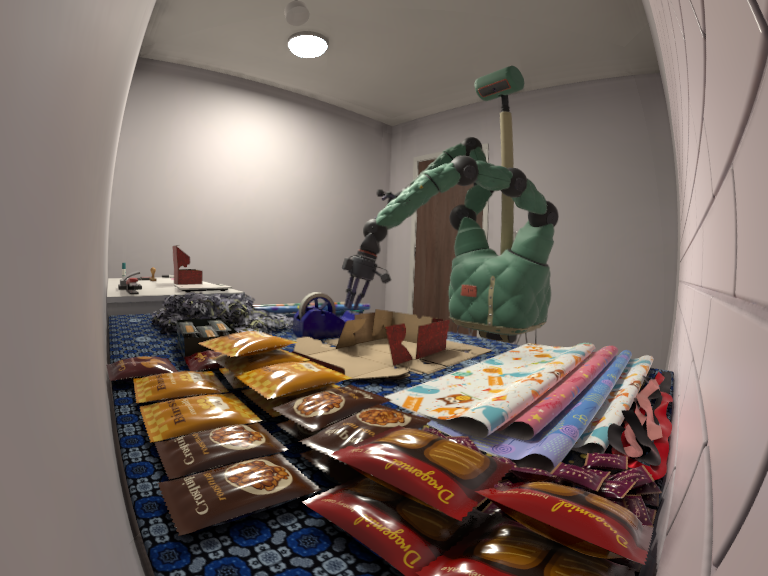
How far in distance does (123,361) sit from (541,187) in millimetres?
2890

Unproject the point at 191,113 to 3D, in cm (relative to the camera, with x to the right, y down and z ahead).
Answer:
(-151.8, -137.6, 229.4)

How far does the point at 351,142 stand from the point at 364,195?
573 mm

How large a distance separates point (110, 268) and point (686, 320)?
293.5 cm

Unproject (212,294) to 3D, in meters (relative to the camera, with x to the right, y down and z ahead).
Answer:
(-0.649, 0.025, 1.244)

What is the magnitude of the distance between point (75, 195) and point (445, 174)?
103.1 cm

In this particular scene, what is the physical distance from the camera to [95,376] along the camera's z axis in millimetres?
225

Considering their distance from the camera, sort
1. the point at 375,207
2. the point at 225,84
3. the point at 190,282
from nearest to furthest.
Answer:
the point at 190,282 → the point at 225,84 → the point at 375,207

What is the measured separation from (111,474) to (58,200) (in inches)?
8.43

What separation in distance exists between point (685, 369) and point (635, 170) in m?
2.408

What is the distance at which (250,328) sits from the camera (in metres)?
0.844

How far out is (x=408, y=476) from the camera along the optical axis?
219 millimetres

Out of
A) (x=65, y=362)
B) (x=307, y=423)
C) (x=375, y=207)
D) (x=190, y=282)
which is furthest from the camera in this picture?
(x=375, y=207)

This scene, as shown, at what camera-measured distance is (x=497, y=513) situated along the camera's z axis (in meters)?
0.222

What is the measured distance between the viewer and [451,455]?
23.9 centimetres

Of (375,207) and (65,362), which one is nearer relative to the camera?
(65,362)

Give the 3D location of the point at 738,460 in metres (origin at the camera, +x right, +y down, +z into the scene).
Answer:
(0.117, 0.057, 0.065)

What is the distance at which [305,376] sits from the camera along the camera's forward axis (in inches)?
17.57

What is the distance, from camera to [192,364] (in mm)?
539

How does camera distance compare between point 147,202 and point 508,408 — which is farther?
point 147,202

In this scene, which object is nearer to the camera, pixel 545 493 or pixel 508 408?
pixel 545 493

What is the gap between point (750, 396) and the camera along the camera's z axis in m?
0.072

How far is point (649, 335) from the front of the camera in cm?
202.2
